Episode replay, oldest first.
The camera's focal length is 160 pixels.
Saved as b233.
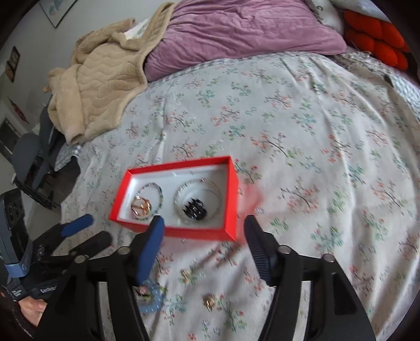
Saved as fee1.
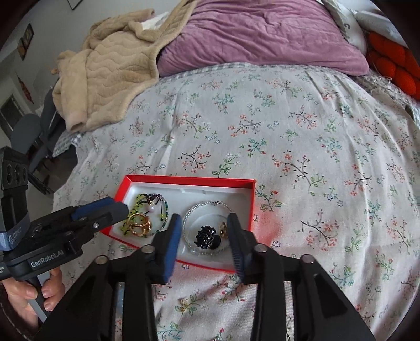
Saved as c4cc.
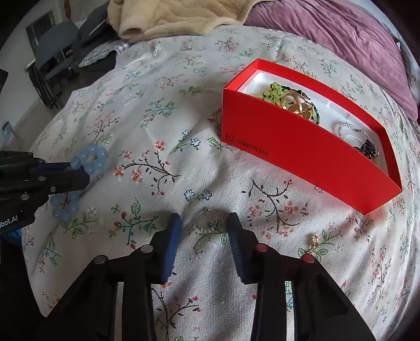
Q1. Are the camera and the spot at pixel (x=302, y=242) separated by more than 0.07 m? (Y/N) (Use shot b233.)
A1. Y

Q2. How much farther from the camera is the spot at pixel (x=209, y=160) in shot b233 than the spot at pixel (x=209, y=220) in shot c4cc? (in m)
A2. 0.092 m

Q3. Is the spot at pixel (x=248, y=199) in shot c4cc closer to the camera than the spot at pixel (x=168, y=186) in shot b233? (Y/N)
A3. Y

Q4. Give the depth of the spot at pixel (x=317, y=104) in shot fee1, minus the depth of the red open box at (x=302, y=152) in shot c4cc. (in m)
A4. 0.126 m

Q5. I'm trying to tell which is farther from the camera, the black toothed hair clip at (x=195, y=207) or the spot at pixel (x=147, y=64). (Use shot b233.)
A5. the spot at pixel (x=147, y=64)

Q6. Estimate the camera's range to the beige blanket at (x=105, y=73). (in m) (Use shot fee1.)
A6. 0.523 m

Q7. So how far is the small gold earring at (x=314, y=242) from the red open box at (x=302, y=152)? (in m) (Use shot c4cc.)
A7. 0.072 m

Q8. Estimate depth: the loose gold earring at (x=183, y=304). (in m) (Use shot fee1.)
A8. 0.146 m

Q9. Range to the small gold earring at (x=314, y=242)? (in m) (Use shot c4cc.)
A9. 0.099 m

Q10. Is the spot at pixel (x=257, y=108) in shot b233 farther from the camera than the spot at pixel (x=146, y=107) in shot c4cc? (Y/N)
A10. Y

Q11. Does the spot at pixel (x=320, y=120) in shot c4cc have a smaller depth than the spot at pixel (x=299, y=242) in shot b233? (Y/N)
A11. Y

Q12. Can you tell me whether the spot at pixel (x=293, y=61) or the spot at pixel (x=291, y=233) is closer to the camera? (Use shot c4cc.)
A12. the spot at pixel (x=291, y=233)

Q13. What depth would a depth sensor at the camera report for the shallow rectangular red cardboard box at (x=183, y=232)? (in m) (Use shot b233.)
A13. 0.177 m

